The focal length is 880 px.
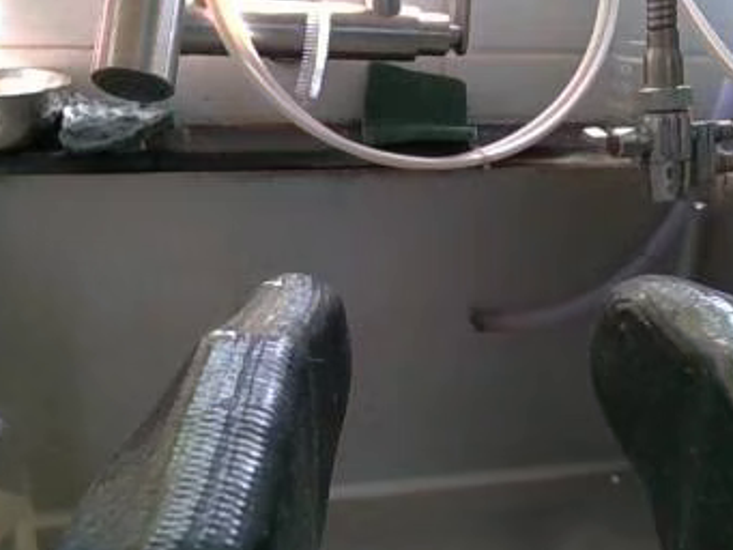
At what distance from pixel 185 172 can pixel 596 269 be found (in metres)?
0.256

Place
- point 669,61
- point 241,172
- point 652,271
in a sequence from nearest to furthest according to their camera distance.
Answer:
point 669,61 → point 241,172 → point 652,271

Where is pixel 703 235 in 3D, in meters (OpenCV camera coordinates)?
(0.208, -0.024, 0.516)

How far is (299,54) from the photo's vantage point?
47.0cm

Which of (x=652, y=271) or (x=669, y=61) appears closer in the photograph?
(x=669, y=61)

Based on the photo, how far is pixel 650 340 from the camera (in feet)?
0.283

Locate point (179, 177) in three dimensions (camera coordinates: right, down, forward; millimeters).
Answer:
(-102, -54, 477)

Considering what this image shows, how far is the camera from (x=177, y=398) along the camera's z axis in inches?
2.74

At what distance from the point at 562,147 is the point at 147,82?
31.1 centimetres

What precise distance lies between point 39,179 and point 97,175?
1.22 inches

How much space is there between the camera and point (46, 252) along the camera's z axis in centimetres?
48.1

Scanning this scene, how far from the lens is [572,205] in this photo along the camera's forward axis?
0.517m

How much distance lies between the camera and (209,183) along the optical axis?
18.92 inches

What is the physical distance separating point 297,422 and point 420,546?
0.489 m

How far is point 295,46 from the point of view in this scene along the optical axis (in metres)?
0.465

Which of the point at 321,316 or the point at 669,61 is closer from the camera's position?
the point at 321,316

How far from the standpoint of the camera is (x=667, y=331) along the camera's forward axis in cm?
8.2

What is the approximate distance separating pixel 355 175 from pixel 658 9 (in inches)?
7.29

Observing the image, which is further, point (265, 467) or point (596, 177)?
point (596, 177)

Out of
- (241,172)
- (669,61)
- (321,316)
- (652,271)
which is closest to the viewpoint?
(321,316)

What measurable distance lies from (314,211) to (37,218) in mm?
149

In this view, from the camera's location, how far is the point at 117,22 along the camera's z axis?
24.9 centimetres

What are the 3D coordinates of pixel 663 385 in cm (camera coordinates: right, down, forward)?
(2.9, 1.1, 8.3)
